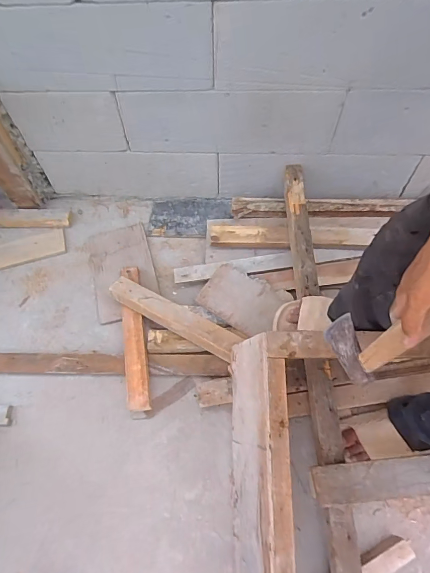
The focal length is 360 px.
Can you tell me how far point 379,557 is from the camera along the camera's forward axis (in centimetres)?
81.8

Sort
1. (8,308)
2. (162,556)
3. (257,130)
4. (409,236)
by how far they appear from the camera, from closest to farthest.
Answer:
(409,236) → (162,556) → (257,130) → (8,308)

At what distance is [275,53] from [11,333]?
3.596ft

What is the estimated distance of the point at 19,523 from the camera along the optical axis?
0.88 metres

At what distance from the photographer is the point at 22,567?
834 mm

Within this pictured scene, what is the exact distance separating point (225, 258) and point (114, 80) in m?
0.60

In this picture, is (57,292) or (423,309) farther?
(57,292)

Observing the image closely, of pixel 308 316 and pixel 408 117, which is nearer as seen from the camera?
pixel 308 316

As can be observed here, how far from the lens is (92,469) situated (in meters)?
0.94

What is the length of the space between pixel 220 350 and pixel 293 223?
0.42m

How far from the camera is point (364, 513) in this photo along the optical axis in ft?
2.96

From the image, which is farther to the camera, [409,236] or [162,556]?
[162,556]

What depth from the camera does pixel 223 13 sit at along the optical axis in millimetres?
801

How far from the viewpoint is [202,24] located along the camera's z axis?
32.34 inches

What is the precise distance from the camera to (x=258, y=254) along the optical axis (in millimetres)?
1219

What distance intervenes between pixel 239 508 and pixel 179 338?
44.1cm

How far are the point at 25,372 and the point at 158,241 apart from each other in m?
0.59

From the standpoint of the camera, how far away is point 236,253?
47.71 inches

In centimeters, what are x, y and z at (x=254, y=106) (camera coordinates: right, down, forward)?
(10.5, -48.7, 99.4)

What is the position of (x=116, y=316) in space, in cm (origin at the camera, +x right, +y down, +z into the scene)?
(-31.5, 9.5, 113.9)

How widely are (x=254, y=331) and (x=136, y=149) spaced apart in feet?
2.23

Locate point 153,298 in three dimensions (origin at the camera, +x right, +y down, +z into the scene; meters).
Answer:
(-0.182, 0.036, 1.053)

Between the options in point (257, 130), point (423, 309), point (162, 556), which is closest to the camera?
point (423, 309)
